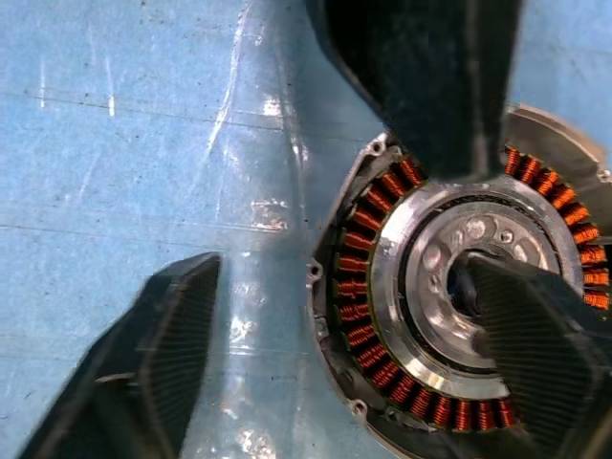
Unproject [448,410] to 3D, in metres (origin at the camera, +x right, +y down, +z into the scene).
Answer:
(0.039, 0.047, 0.098)

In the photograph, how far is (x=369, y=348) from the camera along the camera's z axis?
0.099 metres

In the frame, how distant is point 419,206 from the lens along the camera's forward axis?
0.100 m

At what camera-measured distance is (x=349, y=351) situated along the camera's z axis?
0.099 meters

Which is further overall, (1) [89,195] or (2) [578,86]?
(2) [578,86]

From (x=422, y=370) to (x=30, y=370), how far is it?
0.361 feet

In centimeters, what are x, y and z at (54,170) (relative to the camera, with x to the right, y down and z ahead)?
(-7.6, -1.8, 11.4)

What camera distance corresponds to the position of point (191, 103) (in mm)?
121

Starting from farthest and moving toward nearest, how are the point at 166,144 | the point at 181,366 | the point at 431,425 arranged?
the point at 166,144, the point at 431,425, the point at 181,366

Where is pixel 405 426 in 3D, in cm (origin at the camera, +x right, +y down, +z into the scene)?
(2.8, 5.2, 9.9)

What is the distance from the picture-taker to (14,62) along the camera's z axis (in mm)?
116

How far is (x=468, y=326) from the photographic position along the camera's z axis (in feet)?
0.324

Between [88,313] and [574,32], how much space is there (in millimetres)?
194

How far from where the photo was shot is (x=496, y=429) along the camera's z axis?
0.312 ft

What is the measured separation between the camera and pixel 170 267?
0.086 meters

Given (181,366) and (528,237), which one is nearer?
(181,366)

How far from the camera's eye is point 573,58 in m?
0.138

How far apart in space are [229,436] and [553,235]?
0.359ft

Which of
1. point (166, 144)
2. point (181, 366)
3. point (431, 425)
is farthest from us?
point (166, 144)

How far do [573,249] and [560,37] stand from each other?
3.45 inches

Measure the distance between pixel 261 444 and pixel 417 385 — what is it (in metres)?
0.051

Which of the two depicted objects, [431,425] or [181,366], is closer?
[181,366]
